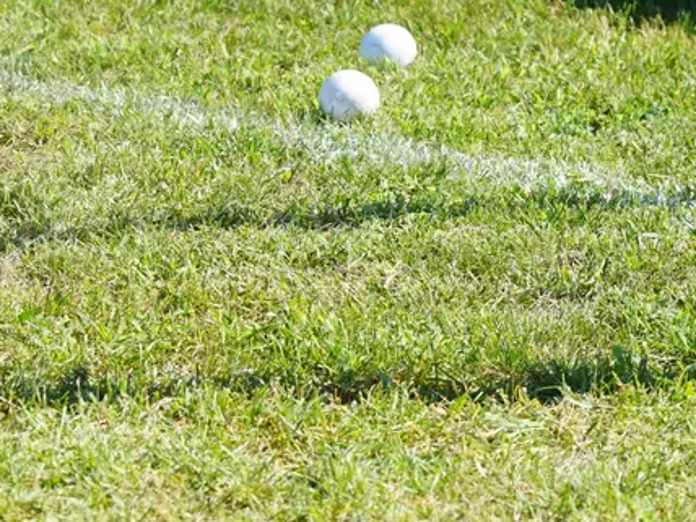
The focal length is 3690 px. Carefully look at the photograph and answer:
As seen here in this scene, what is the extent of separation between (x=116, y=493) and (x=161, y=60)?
5478mm

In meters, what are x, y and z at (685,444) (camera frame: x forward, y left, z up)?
(8.04, -0.73, -0.40)

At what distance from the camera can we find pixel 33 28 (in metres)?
13.5

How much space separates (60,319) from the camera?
29.8 feet

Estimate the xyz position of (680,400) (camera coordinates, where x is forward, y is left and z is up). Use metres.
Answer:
(8.43, -0.76, -0.32)

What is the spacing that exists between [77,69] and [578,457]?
5113 mm

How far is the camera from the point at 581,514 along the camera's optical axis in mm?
7492

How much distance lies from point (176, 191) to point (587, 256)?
139 centimetres

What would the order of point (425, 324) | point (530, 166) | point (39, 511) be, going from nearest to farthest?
point (39, 511) < point (425, 324) < point (530, 166)

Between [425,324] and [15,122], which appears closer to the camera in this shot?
[425,324]

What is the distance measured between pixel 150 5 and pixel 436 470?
6551mm

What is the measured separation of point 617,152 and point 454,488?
4.02 metres

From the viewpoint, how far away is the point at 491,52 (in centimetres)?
1345

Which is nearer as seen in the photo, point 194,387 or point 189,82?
point 194,387

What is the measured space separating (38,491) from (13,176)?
3372 millimetres

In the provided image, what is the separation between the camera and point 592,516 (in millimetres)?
7476

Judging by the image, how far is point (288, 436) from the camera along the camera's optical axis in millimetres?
8095

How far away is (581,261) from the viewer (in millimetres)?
9863

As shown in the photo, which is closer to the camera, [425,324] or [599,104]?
[425,324]

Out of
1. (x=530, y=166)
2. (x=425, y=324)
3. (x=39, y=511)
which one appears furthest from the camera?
(x=530, y=166)

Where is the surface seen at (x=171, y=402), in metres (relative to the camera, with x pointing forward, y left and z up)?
(8.36, 0.40, -0.32)

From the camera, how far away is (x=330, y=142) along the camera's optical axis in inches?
457

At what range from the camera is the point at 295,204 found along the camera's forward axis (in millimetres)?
10576
